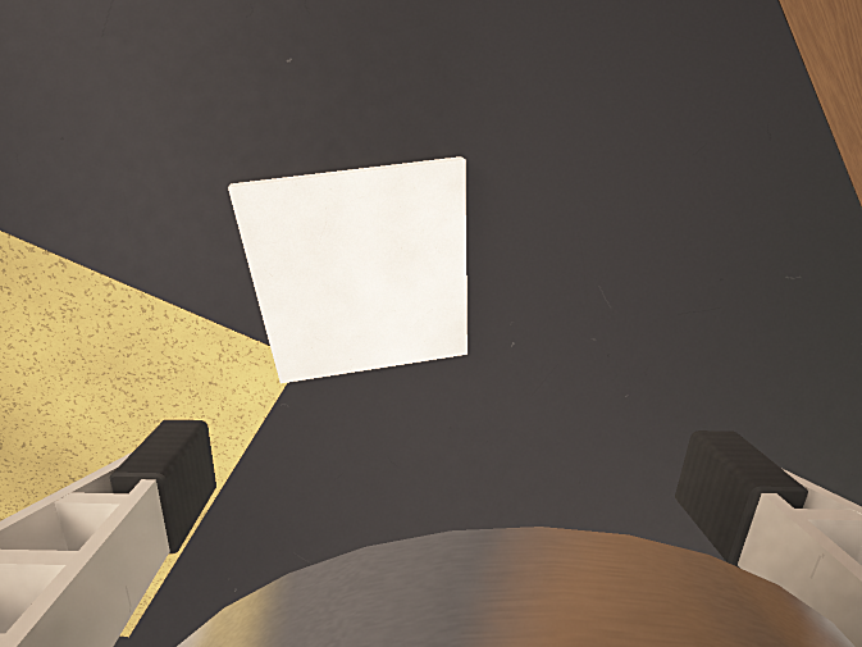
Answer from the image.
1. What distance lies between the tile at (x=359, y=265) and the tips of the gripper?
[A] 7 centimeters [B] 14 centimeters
B
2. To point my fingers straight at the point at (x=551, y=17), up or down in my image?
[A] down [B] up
B
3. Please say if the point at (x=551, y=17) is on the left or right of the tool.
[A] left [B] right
B
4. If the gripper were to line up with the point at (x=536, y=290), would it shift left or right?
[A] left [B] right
B
